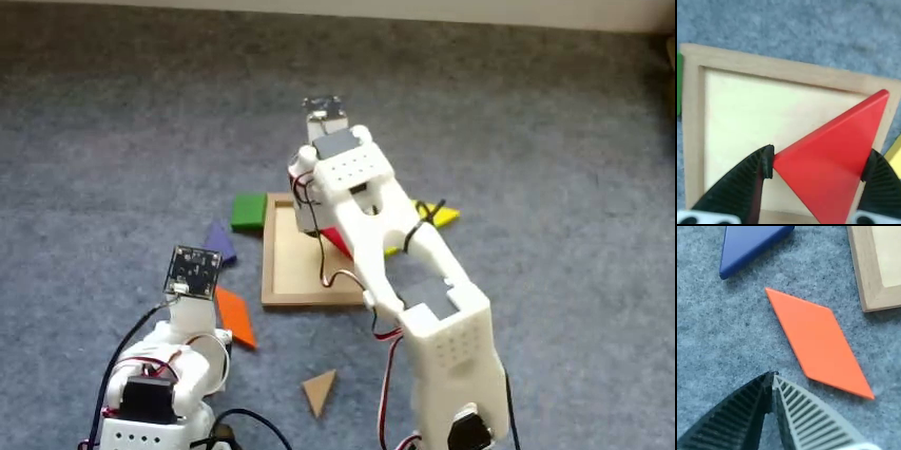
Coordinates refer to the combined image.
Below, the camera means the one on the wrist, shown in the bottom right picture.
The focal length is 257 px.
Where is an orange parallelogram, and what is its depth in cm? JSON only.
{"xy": [822, 342], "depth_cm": 12.2}
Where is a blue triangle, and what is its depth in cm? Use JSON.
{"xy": [754, 232], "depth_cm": 12.7}
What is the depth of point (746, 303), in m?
0.13
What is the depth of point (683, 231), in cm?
13.7
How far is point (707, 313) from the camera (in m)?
0.14
